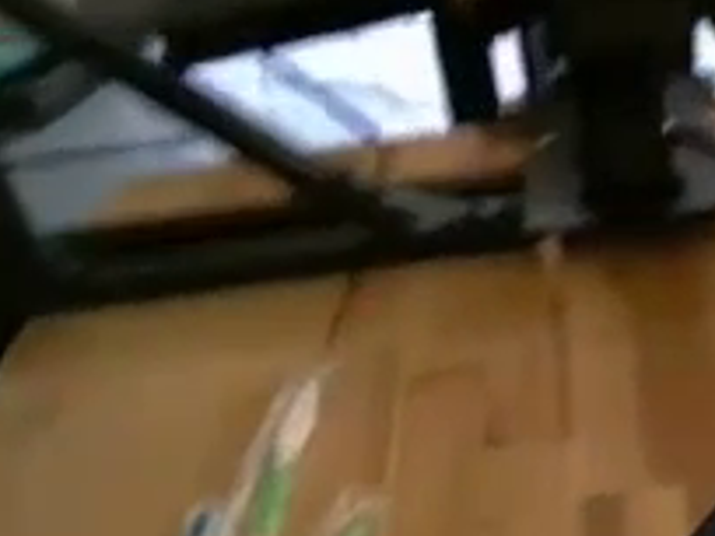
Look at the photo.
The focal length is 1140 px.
1000 millimeters — is the point at (509, 450) closer than that to the camera?
yes

How far from the camera would you say the point at (527, 166) is (mm)? Digits only.
706

distance camera the point at (64, 282)
[mm] Digits only.
724

